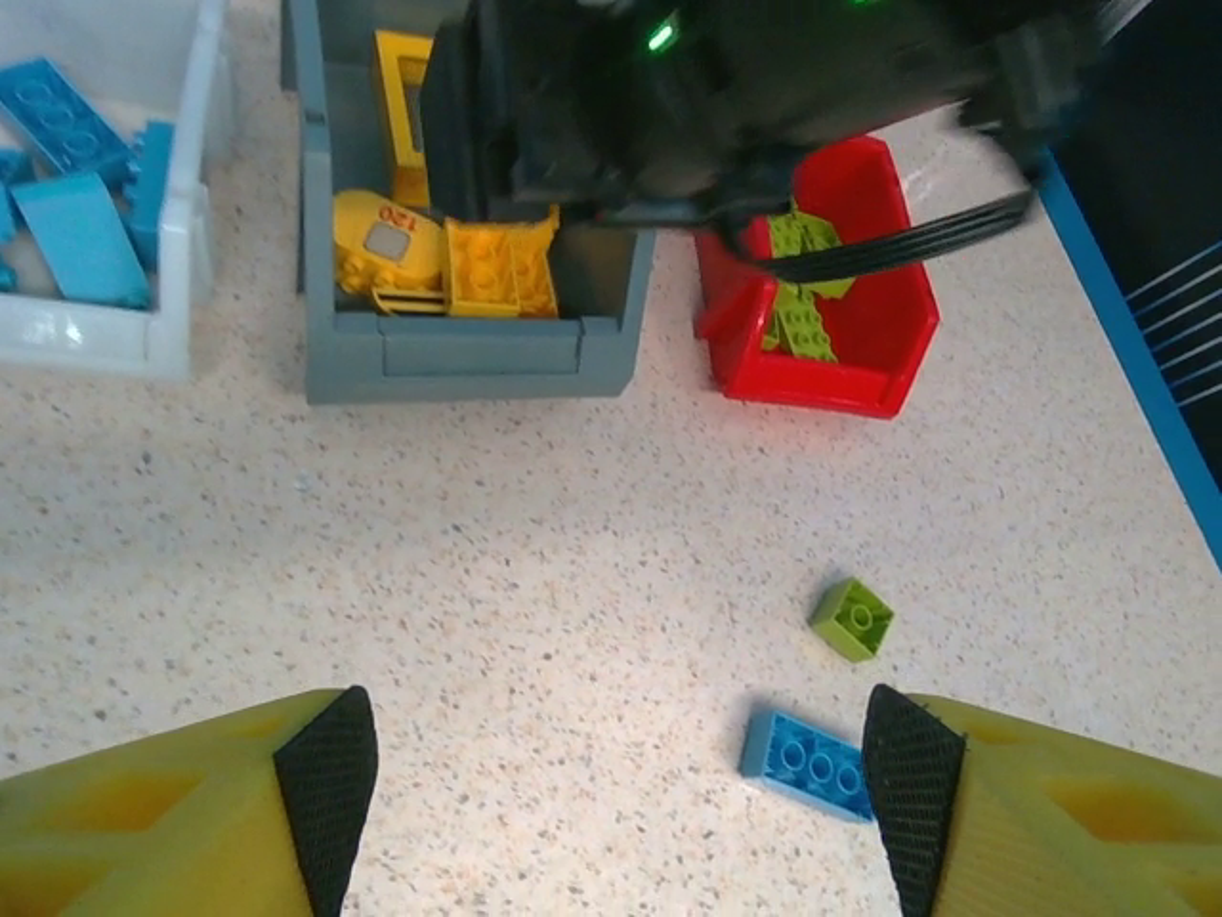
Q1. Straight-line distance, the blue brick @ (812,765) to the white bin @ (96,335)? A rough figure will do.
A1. A string stretched from the blue brick @ (812,765) to the white bin @ (96,335) would measure 364 millimetres.

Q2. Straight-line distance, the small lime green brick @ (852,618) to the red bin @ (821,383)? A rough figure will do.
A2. A string stretched from the small lime green brick @ (852,618) to the red bin @ (821,383) would measure 134 millimetres.

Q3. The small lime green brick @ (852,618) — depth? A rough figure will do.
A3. The z-distance from the camera to the small lime green brick @ (852,618) is 393 millimetres.

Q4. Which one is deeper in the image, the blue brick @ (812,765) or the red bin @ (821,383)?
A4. Comparing the red bin @ (821,383) with the blue brick @ (812,765), the object at greater depth is the red bin.

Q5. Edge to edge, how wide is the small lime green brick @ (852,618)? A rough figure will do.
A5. Side to side, the width of the small lime green brick @ (852,618) is about 38 millimetres.

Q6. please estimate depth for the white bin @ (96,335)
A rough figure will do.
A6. The depth at the white bin @ (96,335) is 292 millimetres.

